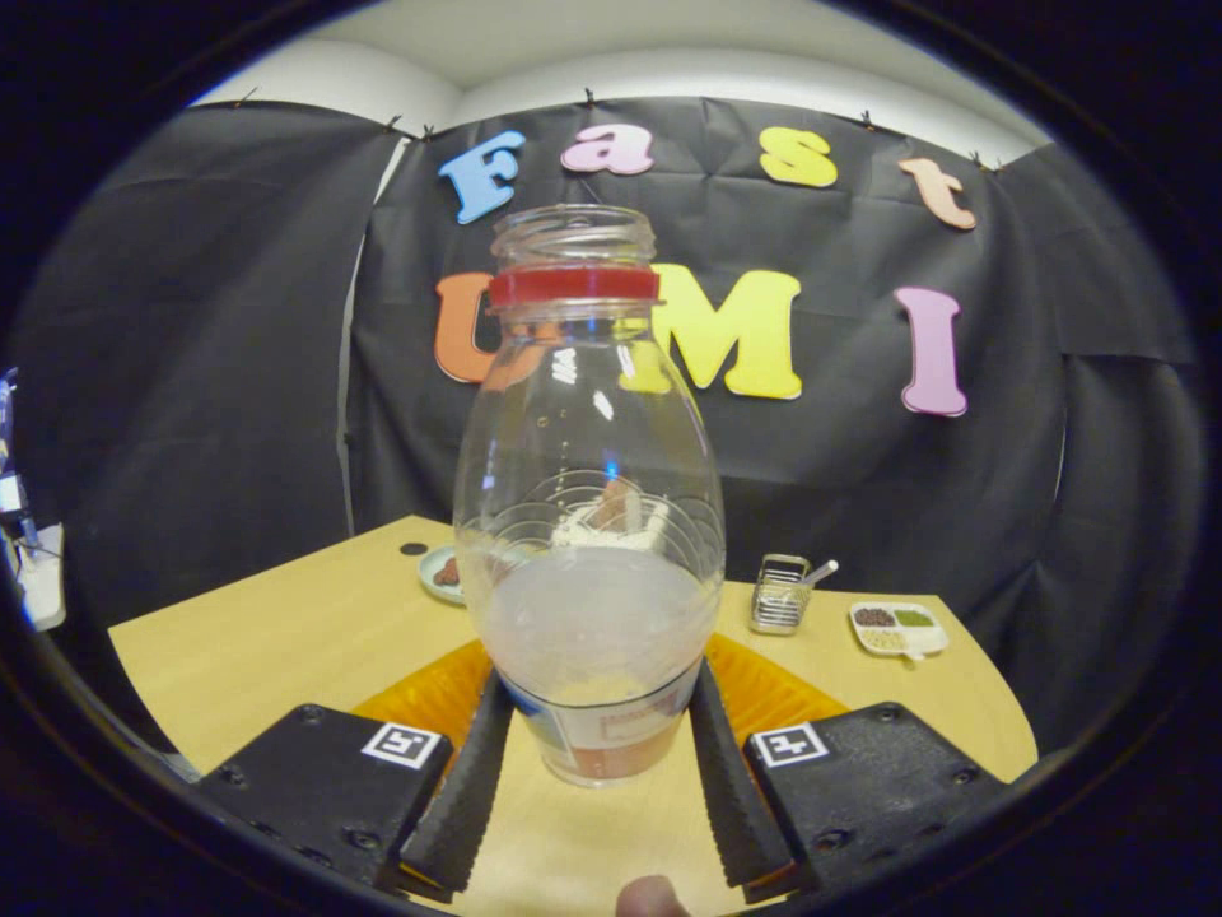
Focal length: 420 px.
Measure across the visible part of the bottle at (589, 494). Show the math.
Actual span: about 5.5 cm
Opposite edges: (455, 502), (718, 487)
Span in pixels = sqrt((718 - 455)^2 + (502 - 487)^2) = 263 px
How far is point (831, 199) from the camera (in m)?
0.621
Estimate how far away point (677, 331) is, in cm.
77.0
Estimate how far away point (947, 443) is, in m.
0.588
